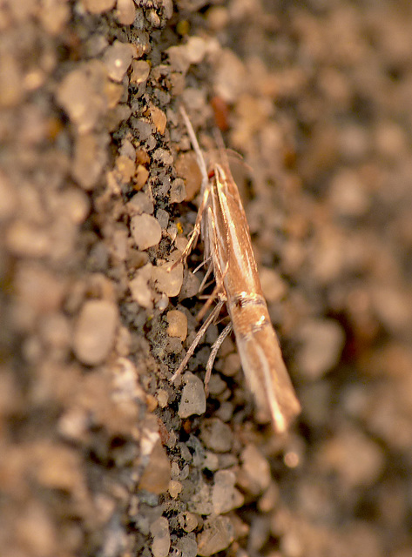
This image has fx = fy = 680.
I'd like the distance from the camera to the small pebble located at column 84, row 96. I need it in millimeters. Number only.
21
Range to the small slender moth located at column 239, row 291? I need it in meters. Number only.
0.025
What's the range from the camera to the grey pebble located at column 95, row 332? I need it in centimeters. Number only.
2.0
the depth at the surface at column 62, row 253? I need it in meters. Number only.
0.020
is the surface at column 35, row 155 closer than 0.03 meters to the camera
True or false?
true
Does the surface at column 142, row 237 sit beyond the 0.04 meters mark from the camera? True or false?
false
